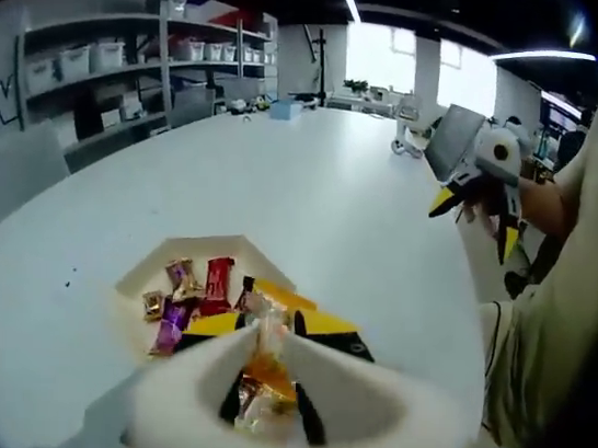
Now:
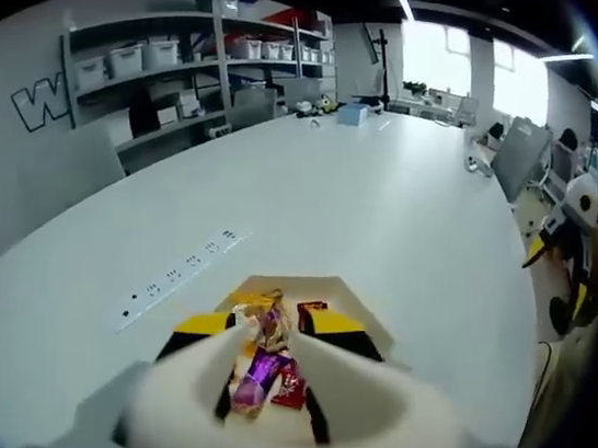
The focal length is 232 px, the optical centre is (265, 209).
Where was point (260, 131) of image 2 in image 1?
[194, 129]
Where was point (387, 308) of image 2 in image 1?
[294, 263]
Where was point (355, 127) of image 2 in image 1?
[286, 121]
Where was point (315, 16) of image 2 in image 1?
[261, 18]
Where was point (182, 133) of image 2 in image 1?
[124, 135]
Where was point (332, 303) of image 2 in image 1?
[238, 259]
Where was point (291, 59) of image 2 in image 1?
[233, 60]
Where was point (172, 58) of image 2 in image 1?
[118, 60]
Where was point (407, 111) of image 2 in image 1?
[349, 107]
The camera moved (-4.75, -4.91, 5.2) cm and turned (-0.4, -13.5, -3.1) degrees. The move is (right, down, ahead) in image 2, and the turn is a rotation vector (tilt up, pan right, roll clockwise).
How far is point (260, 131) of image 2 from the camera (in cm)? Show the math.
Same point in image 1: (194, 129)
Lens distortion: too large to triangulate
Depth ≈ 105.4 cm
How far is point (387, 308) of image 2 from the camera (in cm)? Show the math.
Same point in image 1: (294, 263)
Lens distortion: too large to triangulate
Depth ≈ 24.9 cm
